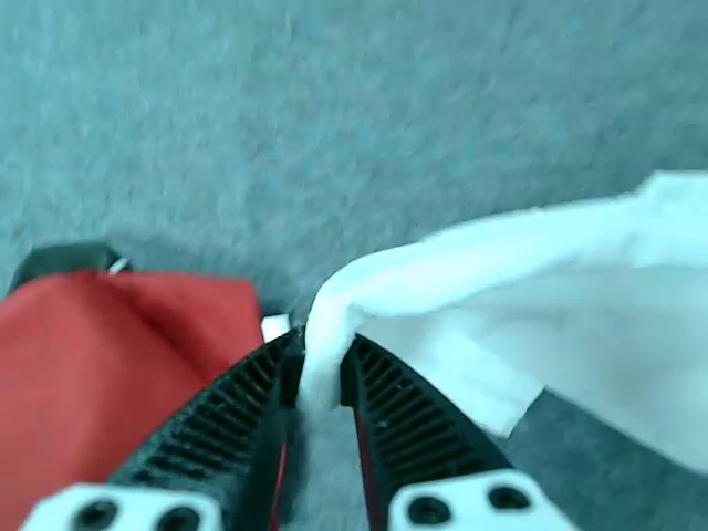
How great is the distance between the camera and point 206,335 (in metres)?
0.296

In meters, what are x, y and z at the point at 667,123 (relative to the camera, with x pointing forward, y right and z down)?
(0.334, 0.216, -0.091)

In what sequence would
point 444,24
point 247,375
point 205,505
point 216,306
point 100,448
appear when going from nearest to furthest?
point 205,505 < point 247,375 < point 100,448 < point 216,306 < point 444,24

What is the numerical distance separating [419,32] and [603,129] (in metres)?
0.146

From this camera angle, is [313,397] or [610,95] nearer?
[313,397]

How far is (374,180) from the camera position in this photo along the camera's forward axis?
0.353 meters

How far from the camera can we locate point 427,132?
0.355 metres

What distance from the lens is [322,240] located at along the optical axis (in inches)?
13.74

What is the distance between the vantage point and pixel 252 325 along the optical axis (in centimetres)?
30.3

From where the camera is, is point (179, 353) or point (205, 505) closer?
point (205, 505)

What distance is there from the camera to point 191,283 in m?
0.302

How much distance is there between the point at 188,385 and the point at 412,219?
0.177m

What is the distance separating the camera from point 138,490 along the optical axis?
0.249 ft

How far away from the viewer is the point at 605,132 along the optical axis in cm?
33.8

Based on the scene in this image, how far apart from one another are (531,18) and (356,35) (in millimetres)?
126

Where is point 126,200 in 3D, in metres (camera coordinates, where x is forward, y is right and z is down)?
(0.377, -0.160, -0.044)

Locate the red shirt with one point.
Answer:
(101, 366)

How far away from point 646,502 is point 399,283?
25.2cm
